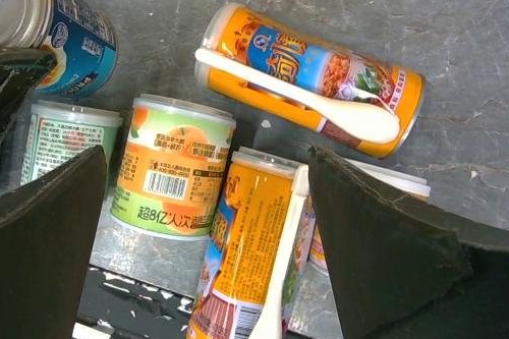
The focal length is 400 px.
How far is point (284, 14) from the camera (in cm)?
32.5
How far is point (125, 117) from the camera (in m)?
0.34
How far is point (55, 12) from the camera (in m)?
0.24
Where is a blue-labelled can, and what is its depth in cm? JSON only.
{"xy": [18, 23], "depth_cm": 24.0}
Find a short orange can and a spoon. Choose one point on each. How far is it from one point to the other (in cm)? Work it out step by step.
Short orange can: at (175, 166), depth ≈ 25.4 cm
Spoon: at (267, 332), depth ≈ 23.8 cm
Offset across the image ≈ 11.3 cm
Depth offset = 25.4 − 23.8 = 1.6 cm
Total distance = √(offset across the image² + depth offset²) = √(11.3² + 1.6²) = 11.4 cm
